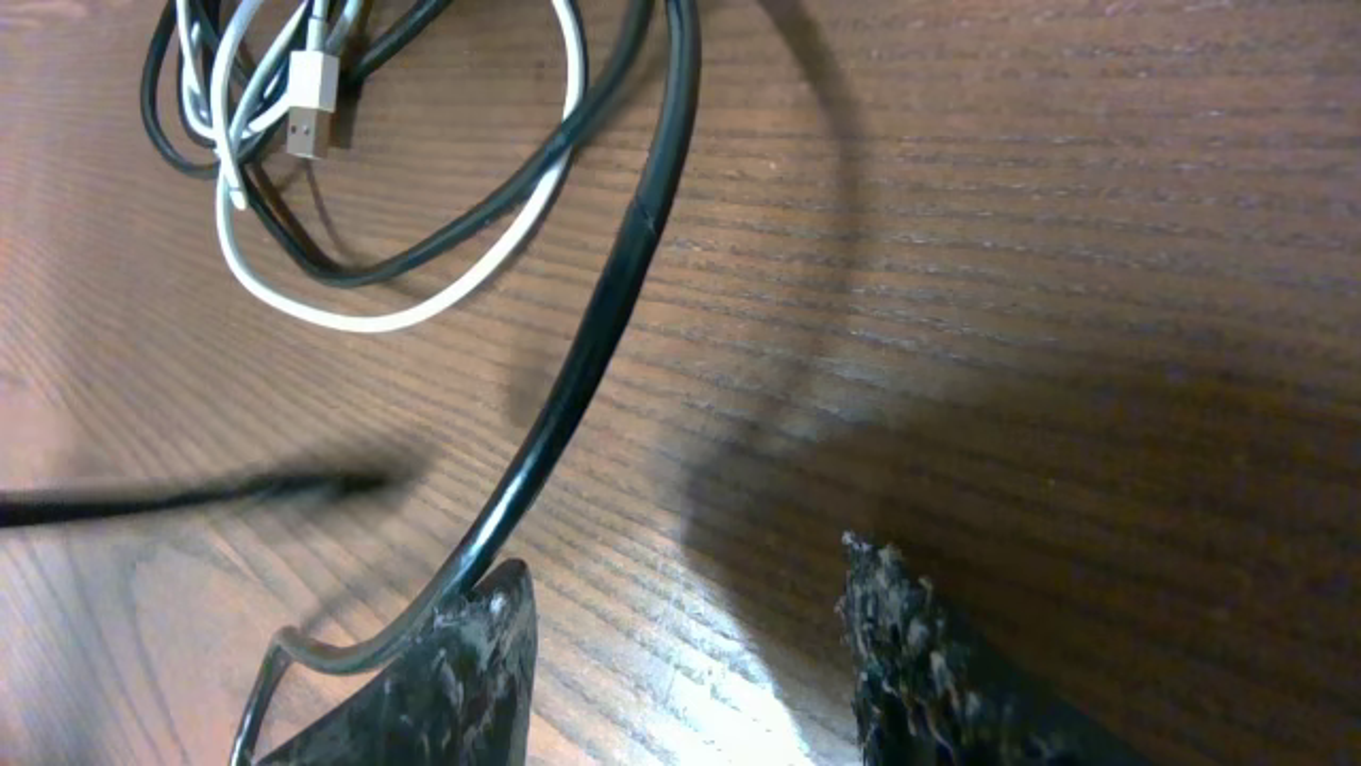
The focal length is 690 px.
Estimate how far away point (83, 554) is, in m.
0.285
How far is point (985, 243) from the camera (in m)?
0.091
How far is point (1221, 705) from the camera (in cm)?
7.5
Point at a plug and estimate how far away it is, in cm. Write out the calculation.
Pixel: (313, 67)
Endpoints: (306, 156), (315, 52)
Size in pixels = √((315 − 306)² + (156 − 52)²) = 104 px
True size ≈ 2.6 cm
Depth = focal length × true size ÷ size in pixels = 690 × 2.6 ÷ 104 = 17.2 cm
